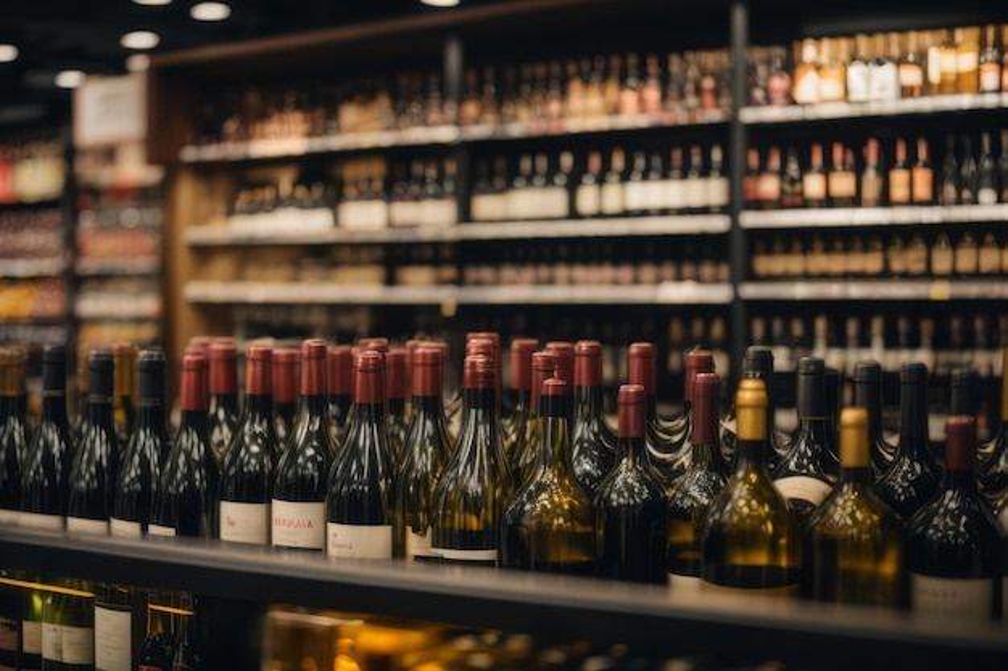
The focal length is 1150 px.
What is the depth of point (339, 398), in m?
1.54
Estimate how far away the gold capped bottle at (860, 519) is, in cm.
106.1
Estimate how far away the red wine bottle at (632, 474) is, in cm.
119.1
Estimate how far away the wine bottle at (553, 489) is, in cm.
119.8
